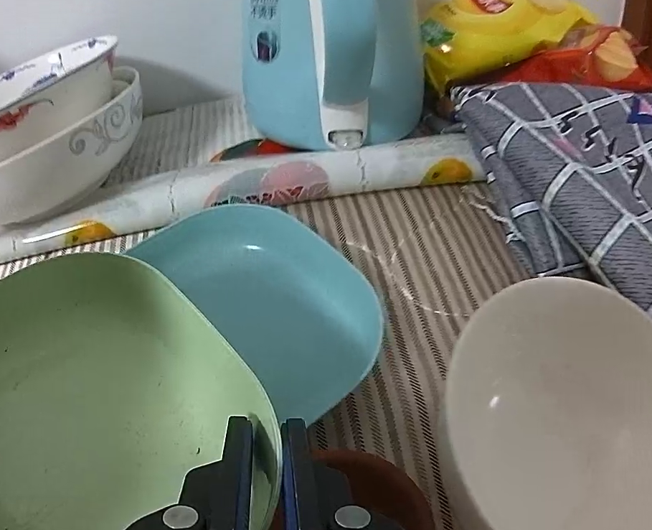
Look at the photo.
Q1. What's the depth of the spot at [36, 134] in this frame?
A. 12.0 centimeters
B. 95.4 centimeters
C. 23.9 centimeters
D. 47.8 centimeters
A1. C. 23.9 centimeters

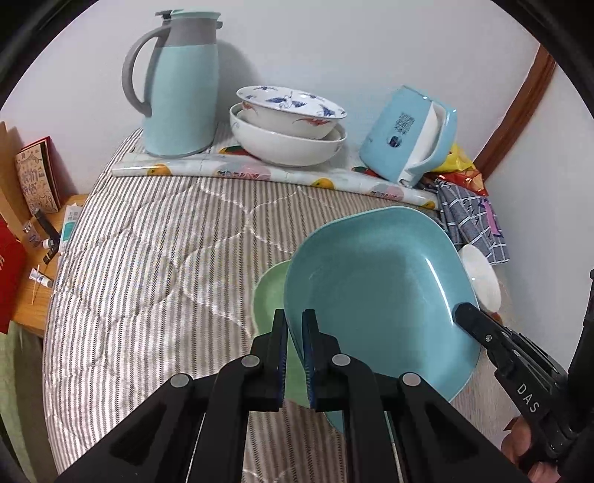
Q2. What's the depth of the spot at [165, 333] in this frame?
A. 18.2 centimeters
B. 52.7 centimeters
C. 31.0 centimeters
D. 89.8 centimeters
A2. A. 18.2 centimeters

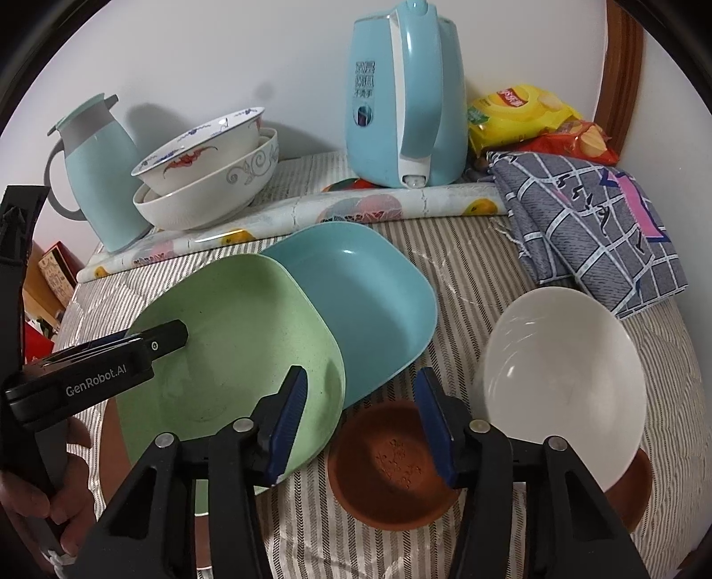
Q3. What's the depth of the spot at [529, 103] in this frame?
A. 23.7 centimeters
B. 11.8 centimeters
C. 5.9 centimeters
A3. A. 23.7 centimeters

